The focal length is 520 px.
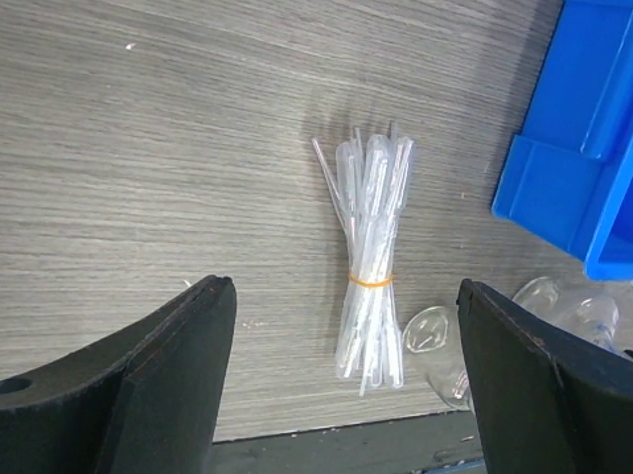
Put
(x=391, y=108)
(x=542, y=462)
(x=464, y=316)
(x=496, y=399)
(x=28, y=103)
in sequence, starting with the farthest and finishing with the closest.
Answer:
(x=391, y=108) → (x=28, y=103) → (x=464, y=316) → (x=496, y=399) → (x=542, y=462)

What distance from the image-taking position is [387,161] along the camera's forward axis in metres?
0.249

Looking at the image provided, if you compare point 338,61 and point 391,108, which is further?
point 391,108

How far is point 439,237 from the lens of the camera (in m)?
0.324

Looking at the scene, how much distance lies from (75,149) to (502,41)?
22.7 centimetres

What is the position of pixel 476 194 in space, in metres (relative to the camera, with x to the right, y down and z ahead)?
(0.102, -0.027, 0.323)

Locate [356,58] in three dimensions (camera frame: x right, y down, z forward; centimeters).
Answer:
(2.0, -8.9, 25.5)

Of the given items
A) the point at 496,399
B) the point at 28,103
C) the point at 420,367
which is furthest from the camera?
the point at 420,367

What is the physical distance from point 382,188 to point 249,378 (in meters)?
0.141

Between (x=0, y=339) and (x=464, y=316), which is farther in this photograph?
(x=0, y=339)

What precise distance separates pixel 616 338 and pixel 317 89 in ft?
1.278

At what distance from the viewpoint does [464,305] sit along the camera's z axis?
141 mm

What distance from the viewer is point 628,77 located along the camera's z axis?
242mm

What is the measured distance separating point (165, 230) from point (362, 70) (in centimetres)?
12.5

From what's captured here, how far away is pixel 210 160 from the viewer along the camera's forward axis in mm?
248

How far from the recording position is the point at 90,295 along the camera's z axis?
9.95 inches

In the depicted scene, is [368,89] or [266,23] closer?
[266,23]

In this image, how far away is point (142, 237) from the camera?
0.823ft

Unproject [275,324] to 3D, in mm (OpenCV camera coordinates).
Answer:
(-23, 50, 302)

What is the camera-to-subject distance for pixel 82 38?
20.8cm

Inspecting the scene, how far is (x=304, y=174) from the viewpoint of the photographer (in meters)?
0.271

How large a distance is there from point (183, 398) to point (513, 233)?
0.968 feet
